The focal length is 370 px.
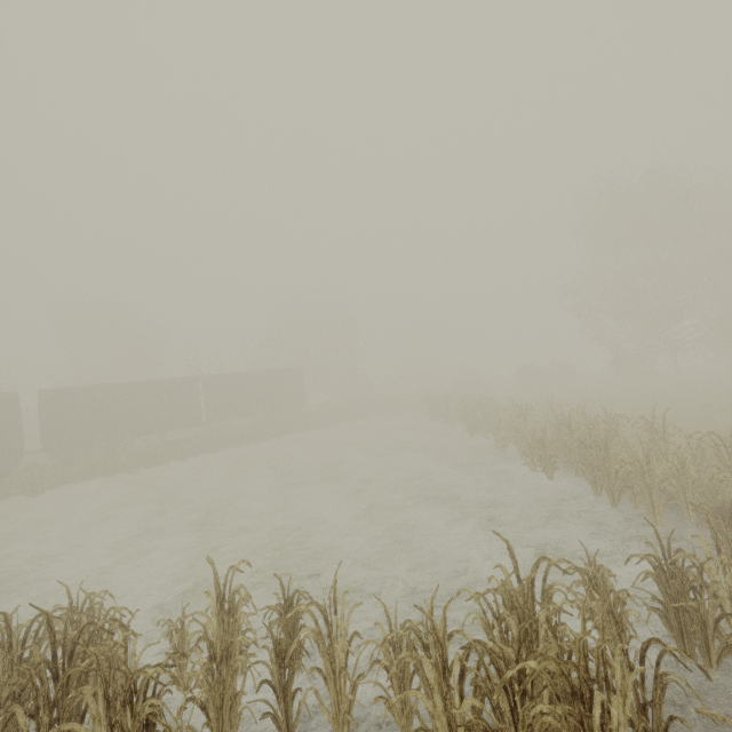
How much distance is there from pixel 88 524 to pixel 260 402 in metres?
17.4

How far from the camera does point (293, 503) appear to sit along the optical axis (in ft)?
44.3

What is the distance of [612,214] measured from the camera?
29.7 meters

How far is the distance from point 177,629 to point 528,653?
14.6ft

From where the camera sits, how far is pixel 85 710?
145 inches

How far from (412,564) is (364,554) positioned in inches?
53.0

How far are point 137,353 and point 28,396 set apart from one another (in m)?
33.2

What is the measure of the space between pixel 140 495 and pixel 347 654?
17725mm

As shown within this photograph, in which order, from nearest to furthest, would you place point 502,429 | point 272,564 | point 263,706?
point 263,706 → point 272,564 → point 502,429

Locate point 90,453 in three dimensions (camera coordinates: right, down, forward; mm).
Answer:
(-16264, 5173, 21641)

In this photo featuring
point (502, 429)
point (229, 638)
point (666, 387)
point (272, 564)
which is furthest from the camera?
point (666, 387)

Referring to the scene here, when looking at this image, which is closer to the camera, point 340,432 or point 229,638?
point 229,638

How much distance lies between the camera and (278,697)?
12.9 ft

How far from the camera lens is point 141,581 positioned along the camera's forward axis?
886 cm

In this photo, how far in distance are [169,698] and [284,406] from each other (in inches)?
1111

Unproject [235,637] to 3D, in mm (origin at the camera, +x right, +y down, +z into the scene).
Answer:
(-1393, 2889, 3893)

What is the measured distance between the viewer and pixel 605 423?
11.5 metres

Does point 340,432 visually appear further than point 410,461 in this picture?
Yes

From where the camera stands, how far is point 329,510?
478 inches

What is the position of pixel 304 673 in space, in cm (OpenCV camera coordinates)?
(-86, 432, 515)

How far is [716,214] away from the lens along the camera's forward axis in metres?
27.4

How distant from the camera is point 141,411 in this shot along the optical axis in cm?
2545
